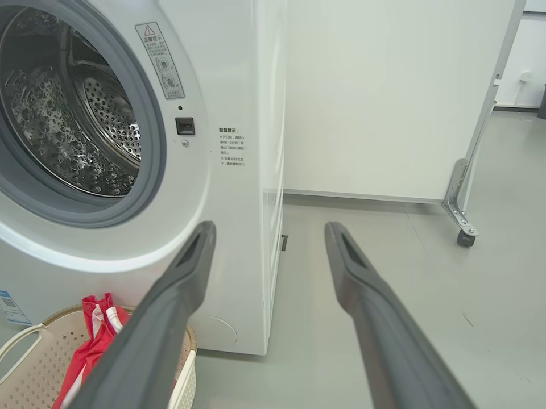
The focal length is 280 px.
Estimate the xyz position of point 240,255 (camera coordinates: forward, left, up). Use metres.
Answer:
(0.398, 0.048, -0.074)

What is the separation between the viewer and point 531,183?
1288 mm

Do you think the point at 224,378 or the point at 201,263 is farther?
the point at 224,378

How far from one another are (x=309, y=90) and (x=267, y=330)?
0.697m

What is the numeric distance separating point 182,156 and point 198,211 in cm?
7.5

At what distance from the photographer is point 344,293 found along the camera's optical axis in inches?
3.49

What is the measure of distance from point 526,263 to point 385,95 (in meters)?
0.639

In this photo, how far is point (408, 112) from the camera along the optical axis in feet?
2.845

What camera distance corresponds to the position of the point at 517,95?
9.322 feet

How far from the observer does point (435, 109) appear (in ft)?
2.794

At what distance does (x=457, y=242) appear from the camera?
0.889 m

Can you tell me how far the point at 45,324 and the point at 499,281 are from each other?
1040 mm

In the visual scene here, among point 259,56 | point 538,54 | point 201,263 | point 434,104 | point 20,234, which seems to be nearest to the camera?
point 201,263

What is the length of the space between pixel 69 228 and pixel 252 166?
324mm

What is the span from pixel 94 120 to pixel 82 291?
464mm

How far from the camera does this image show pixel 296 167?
99.5 centimetres

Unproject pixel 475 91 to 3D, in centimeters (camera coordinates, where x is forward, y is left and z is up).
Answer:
(81.5, -56.9, 31.8)

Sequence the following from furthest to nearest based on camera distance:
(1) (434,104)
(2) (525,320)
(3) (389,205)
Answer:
(3) (389,205)
(1) (434,104)
(2) (525,320)

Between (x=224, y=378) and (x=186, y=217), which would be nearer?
(x=186, y=217)

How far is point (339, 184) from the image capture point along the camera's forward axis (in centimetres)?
100.7

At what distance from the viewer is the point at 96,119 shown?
714mm

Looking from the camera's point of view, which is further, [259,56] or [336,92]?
[336,92]

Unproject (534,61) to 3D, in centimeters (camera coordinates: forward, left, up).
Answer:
(268.3, -246.0, 134.6)
